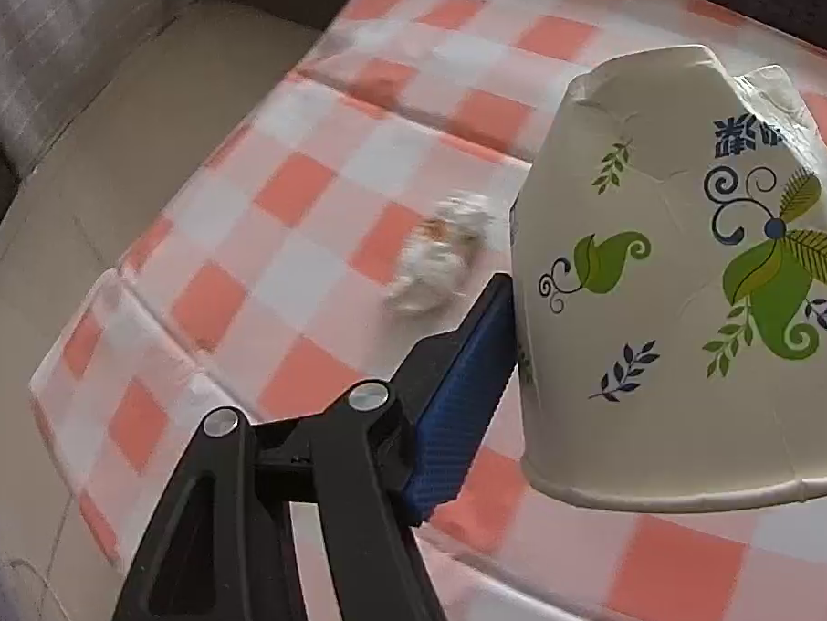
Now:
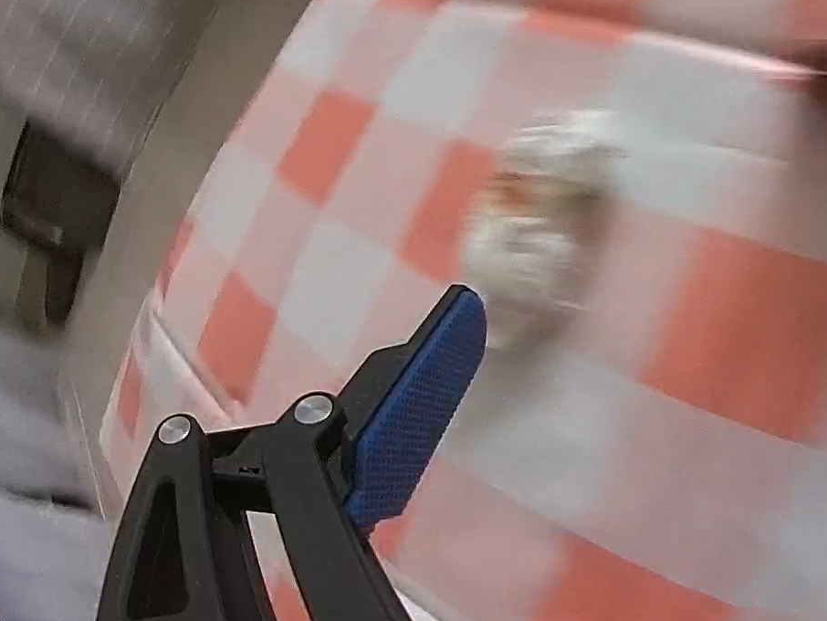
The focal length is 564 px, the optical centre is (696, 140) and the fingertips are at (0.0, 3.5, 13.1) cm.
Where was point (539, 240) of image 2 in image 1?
[447, 255]
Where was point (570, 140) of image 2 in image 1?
[468, 207]
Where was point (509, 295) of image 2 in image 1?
[427, 282]
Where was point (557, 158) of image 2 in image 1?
[460, 215]
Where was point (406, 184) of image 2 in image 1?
[358, 222]
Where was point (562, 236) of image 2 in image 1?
[458, 256]
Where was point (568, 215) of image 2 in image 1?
[461, 246]
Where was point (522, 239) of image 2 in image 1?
[438, 254]
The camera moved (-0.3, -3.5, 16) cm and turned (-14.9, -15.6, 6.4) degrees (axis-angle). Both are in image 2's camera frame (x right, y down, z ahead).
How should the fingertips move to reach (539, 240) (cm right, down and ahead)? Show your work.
Same point in image 1: (447, 255)
Lens distortion: too large to triangulate
Depth ~ 16.3 cm
Right of the camera ~ -4.7 cm
Down from the camera ~ 3.0 cm
Offset = (right, down, depth) - fingertips = (-4.7, 3.0, 16.3) - (0.0, 3.5, 13.1) = (-4.7, -0.5, 3.2) cm
Between the fingers? no
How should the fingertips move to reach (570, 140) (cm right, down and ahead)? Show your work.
Same point in image 1: (468, 207)
Lens distortion: too large to triangulate
Depth ~ 17.7 cm
Right of the camera = (x - centre x) * depth / focal length = (570 - 696) * 17.7 / 564 = -4.0 cm
Down from the camera = (y - centre y) * depth / focal length = (140 - 140) * 17.7 / 564 = 0.0 cm
Offset = (right, down, depth) - fingertips = (-4.0, 0.0, 17.7) - (0.0, 3.5, 13.1) = (-4.0, -3.5, 4.6) cm
Between the fingers? no
